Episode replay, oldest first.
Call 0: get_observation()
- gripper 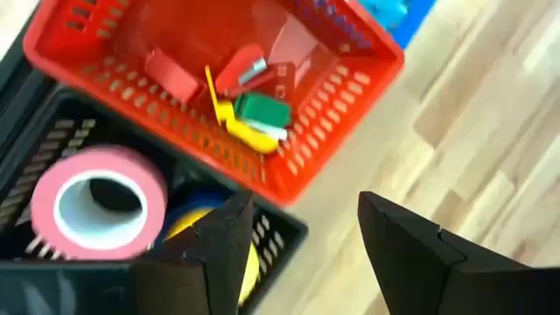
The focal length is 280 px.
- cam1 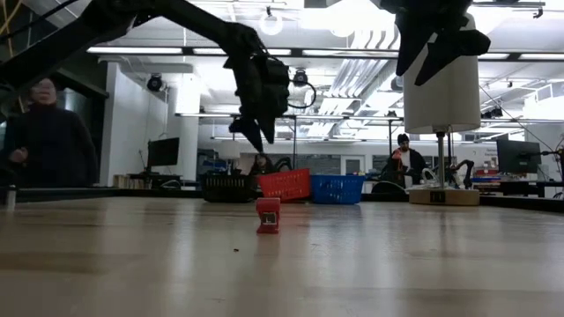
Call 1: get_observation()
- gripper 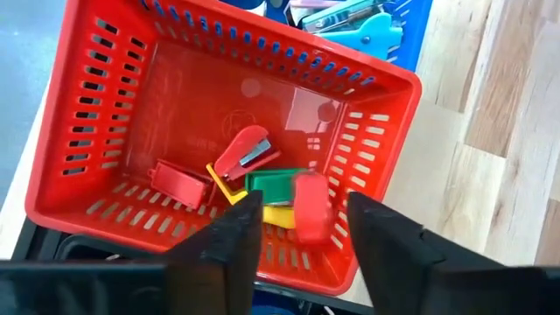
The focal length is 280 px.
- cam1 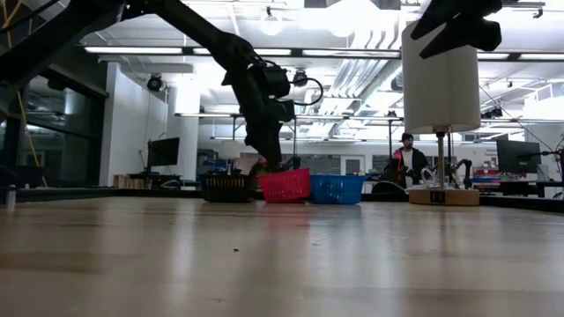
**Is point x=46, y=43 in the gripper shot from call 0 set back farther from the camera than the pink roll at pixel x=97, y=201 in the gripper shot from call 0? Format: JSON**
{"estimate": false}

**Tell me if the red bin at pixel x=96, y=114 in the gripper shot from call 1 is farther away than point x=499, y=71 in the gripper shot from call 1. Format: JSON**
{"estimate": false}

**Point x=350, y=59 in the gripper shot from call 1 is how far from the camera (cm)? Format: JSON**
{"estimate_cm": 12.4}

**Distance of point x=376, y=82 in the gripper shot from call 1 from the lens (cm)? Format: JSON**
{"estimate_cm": 13.8}

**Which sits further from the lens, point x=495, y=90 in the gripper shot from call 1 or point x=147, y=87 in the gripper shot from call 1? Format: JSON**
{"estimate": "point x=495, y=90 in the gripper shot from call 1"}

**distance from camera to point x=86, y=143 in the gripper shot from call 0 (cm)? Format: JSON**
{"estimate_cm": 17.7}

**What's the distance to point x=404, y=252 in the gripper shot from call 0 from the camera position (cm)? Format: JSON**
{"estimate_cm": 7.4}

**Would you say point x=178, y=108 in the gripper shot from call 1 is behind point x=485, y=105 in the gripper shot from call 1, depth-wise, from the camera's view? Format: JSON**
{"estimate": false}

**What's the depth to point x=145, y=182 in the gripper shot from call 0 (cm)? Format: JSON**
{"estimate_cm": 15.0}

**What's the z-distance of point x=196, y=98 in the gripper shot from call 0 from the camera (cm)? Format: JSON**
{"estimate_cm": 19.1}

